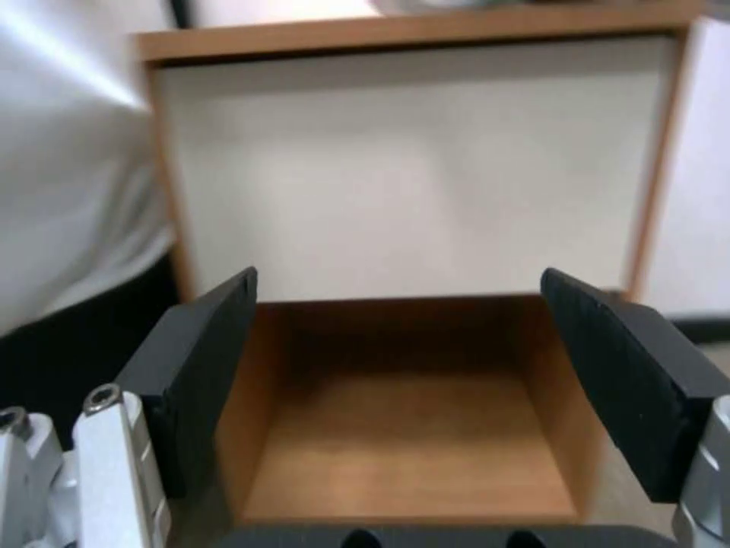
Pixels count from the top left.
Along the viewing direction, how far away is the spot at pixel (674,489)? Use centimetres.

8.2 centimetres

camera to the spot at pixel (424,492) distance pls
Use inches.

17.5 inches

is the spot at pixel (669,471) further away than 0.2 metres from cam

No

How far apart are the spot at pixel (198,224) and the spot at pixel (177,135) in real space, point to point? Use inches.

2.3 inches

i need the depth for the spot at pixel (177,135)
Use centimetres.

29.4 centimetres

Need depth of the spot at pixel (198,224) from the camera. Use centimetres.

32.6 centimetres

